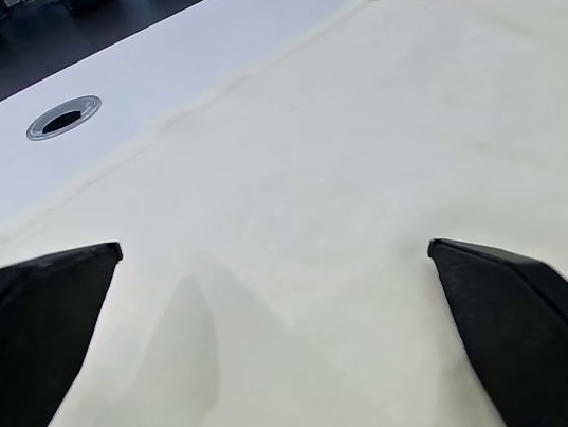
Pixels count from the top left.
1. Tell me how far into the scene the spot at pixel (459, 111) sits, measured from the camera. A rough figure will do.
7 inches.
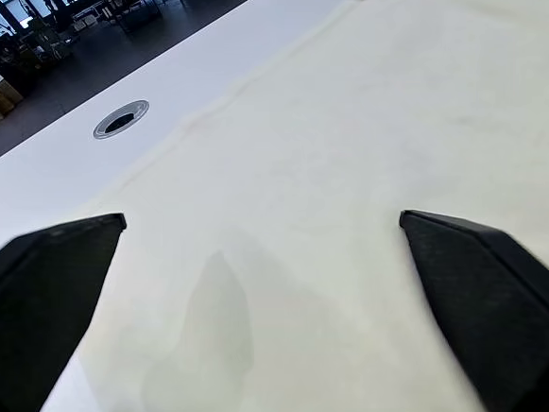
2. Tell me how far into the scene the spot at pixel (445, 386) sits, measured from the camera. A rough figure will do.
3 inches.
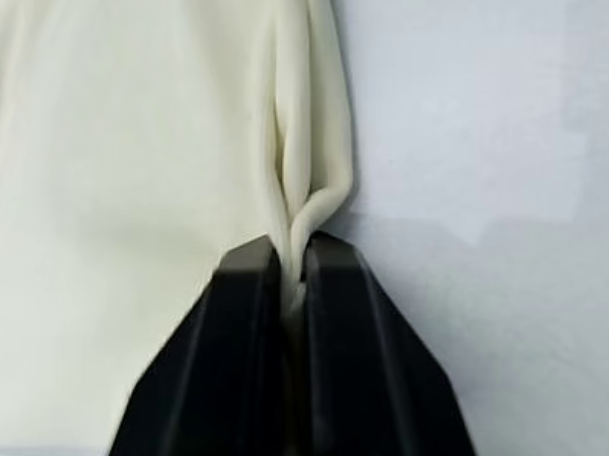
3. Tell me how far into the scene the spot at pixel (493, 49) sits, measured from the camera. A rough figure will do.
3 inches.
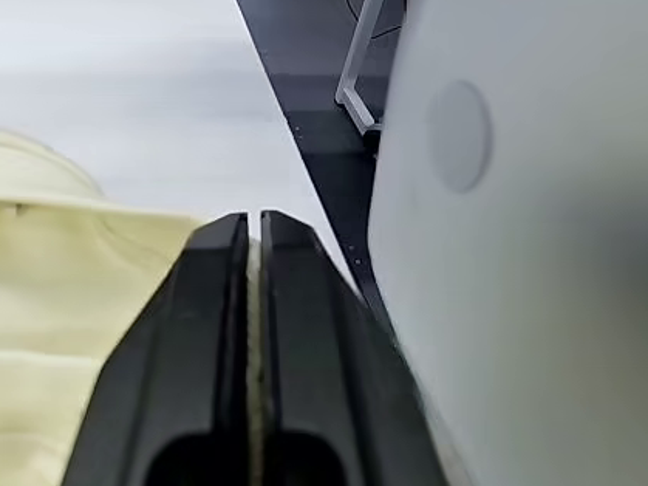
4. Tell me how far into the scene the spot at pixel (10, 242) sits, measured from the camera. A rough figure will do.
5 inches.
